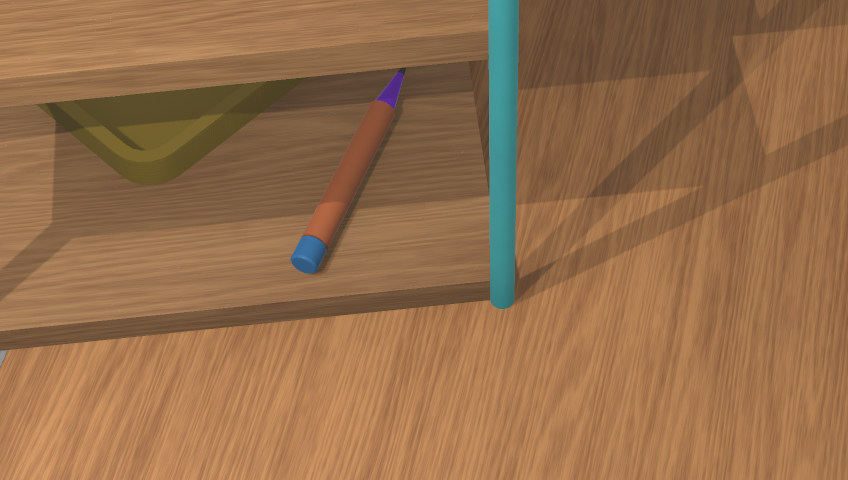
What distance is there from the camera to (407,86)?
854 mm

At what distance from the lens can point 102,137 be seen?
817 millimetres

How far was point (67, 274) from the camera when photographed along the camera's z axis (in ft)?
2.600

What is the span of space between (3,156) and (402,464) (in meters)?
0.264

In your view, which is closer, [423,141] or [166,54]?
[166,54]

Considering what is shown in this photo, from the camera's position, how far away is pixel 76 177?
827mm

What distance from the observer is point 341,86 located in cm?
85.6

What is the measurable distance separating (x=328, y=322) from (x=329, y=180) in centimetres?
7.5

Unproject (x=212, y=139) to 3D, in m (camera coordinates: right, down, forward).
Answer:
(-0.106, -0.050, 0.829)

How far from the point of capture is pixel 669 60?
0.880 metres

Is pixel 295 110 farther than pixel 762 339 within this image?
Yes

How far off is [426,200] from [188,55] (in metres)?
0.201

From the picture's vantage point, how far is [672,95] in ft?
2.842

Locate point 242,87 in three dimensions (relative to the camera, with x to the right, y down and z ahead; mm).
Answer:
(-91, -77, 833)

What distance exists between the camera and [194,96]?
0.851 meters

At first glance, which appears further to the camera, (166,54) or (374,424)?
(374,424)

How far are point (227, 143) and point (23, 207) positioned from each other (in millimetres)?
105
